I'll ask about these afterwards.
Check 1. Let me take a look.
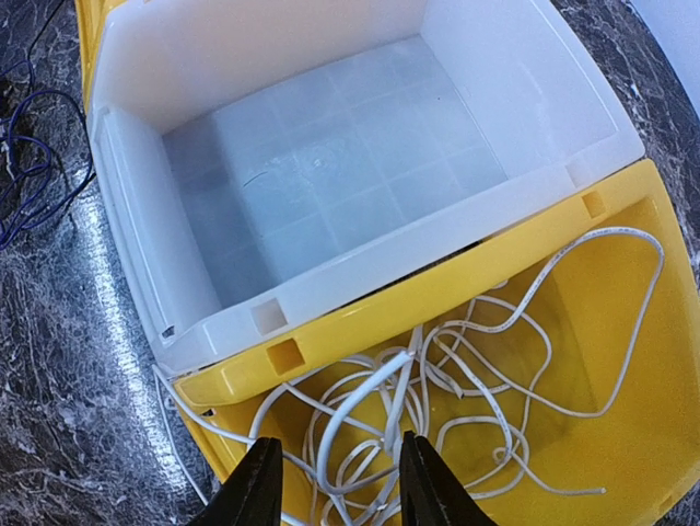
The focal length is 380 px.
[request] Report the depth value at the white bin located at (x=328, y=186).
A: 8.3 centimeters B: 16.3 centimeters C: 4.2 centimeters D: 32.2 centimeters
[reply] B: 16.3 centimeters
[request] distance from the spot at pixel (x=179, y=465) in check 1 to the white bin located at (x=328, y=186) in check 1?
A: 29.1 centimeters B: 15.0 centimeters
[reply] B: 15.0 centimeters
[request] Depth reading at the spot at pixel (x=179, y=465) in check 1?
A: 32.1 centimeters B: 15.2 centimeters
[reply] B: 15.2 centimeters
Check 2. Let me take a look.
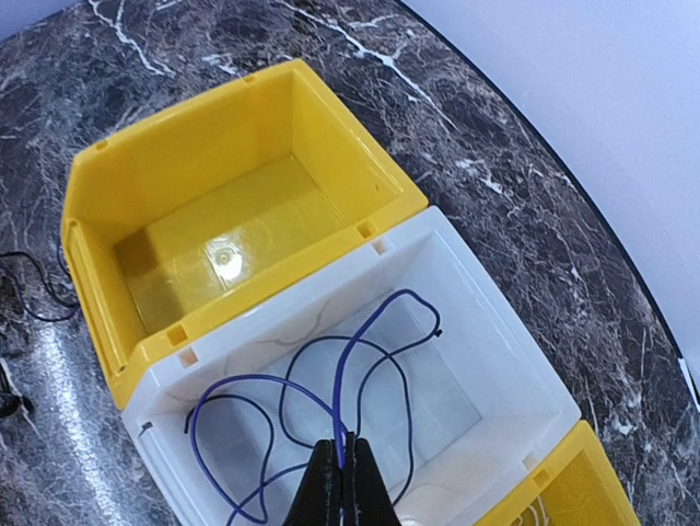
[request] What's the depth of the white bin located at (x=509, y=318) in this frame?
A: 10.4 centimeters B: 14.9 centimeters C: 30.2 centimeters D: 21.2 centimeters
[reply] B: 14.9 centimeters
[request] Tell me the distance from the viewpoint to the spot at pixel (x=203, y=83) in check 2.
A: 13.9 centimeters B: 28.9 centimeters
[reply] B: 28.9 centimeters
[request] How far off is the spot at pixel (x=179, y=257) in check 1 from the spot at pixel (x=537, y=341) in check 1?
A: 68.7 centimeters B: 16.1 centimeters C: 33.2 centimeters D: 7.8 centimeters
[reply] B: 16.1 centimeters
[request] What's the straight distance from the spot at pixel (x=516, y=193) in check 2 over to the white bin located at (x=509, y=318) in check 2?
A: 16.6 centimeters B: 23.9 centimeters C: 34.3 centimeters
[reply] A: 16.6 centimeters
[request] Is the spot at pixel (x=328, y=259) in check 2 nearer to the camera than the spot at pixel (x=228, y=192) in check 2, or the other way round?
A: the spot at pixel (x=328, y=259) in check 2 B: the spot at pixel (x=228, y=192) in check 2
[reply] A: the spot at pixel (x=328, y=259) in check 2
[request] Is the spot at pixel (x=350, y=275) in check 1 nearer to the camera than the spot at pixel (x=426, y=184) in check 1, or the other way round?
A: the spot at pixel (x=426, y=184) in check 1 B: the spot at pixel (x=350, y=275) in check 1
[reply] B: the spot at pixel (x=350, y=275) in check 1
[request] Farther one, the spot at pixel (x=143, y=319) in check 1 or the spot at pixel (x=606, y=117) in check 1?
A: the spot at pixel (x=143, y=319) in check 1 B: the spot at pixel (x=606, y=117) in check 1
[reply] A: the spot at pixel (x=143, y=319) in check 1
